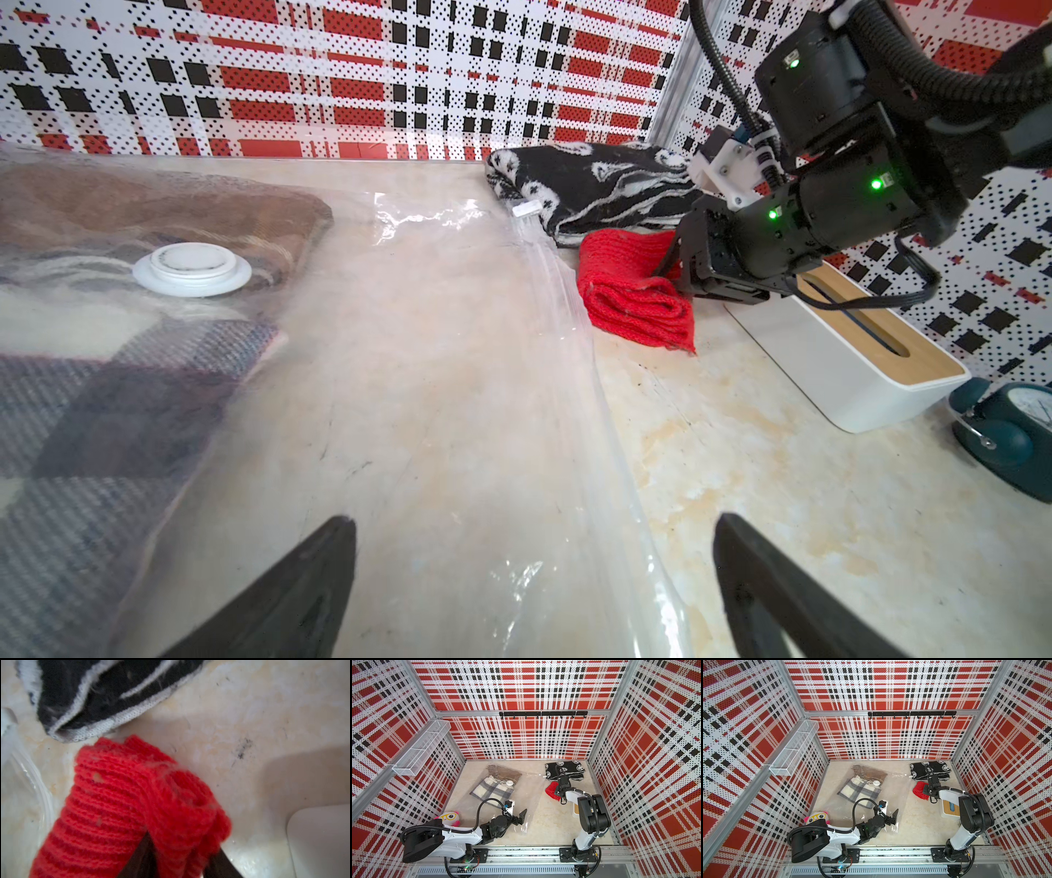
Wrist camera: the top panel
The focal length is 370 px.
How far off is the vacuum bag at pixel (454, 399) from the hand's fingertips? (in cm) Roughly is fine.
Approx. 18 centimeters.
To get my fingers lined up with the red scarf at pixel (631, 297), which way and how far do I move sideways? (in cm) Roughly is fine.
Right: 9 centimeters.
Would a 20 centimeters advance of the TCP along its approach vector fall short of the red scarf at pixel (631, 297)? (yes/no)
Yes.
